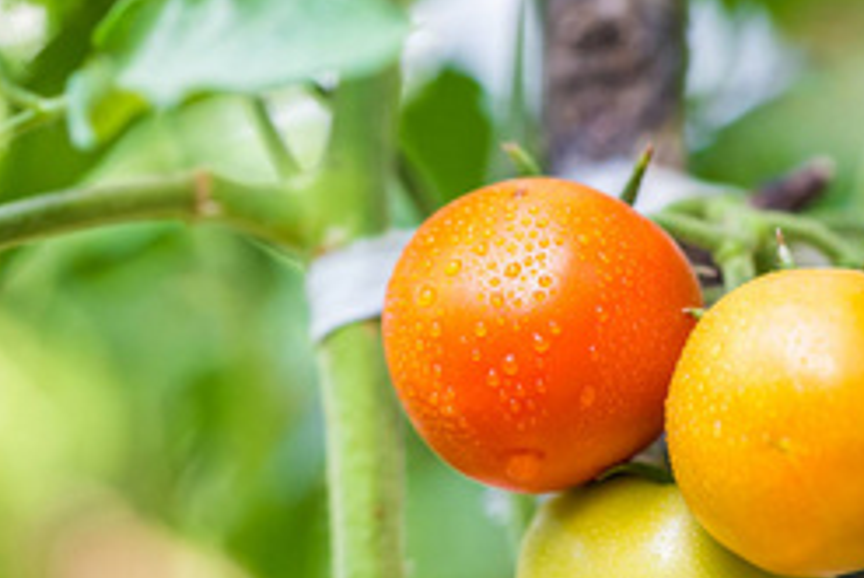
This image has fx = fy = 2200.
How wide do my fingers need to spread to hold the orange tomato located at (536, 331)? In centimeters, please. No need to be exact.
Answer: 5 centimeters
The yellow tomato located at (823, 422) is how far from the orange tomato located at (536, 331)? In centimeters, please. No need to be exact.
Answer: 5 centimeters
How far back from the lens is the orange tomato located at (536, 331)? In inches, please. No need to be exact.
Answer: 15 inches
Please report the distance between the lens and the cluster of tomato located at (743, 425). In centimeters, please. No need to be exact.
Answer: 37 centimeters
